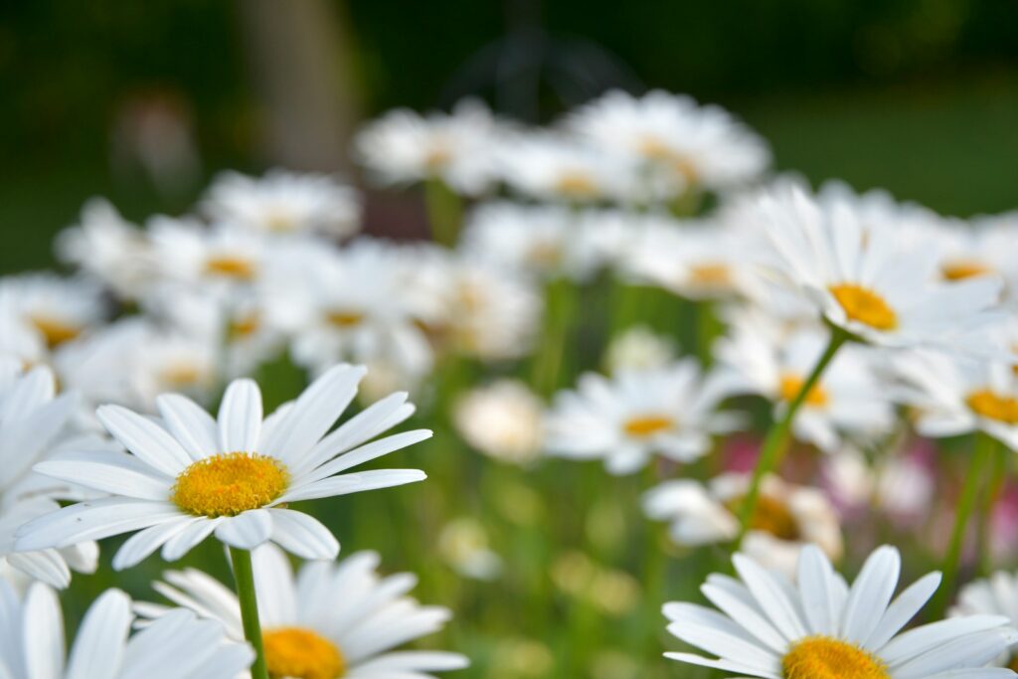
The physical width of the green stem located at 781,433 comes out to 0.3 cm.
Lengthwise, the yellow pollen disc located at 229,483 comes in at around 2.1 cm.
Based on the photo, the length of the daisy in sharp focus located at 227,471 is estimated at 7.3 cm.
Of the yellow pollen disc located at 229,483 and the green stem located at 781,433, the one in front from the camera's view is the yellow pollen disc.
